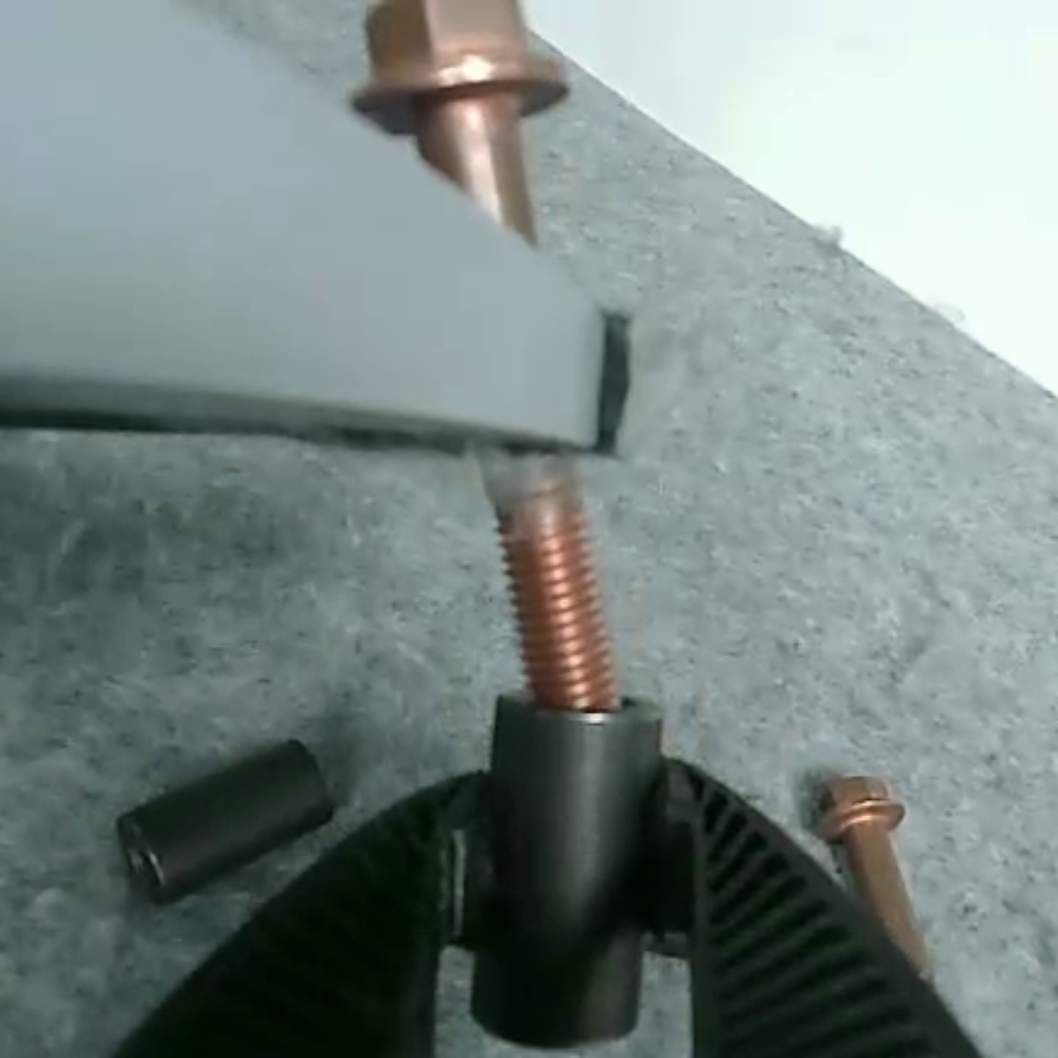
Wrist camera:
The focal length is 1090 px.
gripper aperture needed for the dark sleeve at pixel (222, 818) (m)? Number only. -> 0.017
